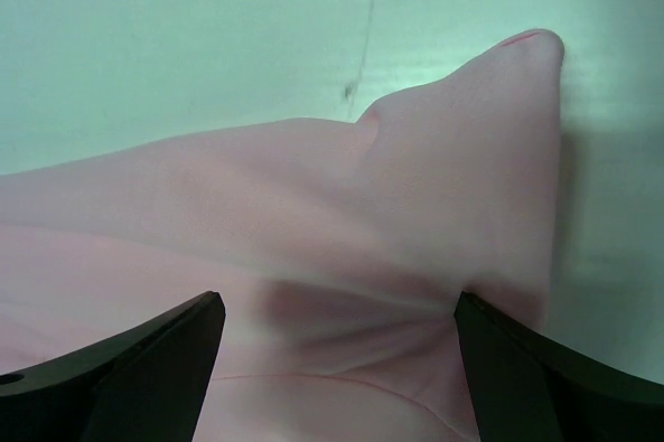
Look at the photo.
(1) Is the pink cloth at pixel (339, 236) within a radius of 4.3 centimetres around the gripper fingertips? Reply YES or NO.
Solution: YES.
